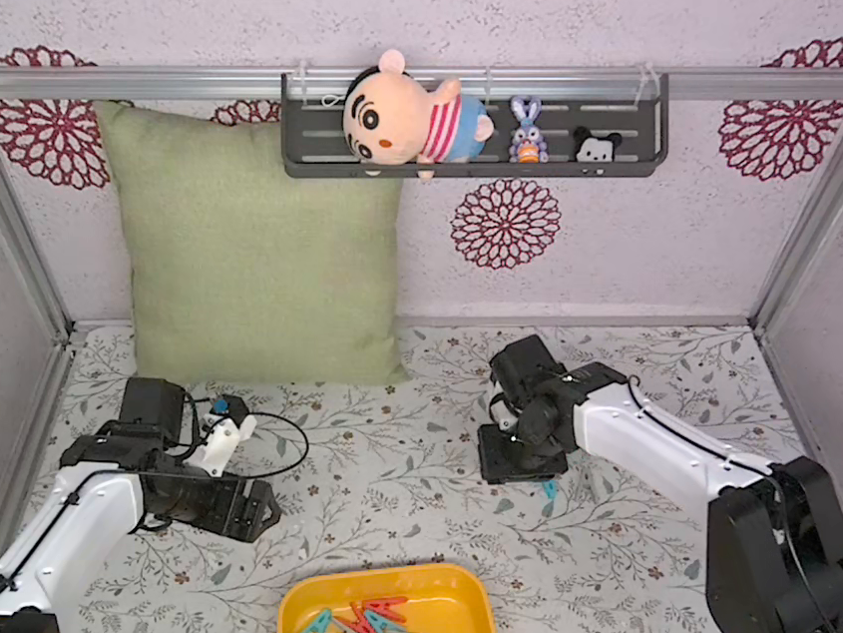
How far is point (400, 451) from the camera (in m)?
1.081
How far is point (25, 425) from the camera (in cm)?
117.6
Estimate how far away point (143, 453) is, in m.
0.634
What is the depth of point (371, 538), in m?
0.995
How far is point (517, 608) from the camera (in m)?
0.927
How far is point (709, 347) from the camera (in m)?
1.216
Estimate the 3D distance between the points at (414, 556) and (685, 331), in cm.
62.2
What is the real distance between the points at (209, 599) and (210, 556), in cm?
6.0
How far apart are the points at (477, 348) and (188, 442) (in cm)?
57.8
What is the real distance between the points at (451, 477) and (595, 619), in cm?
26.6
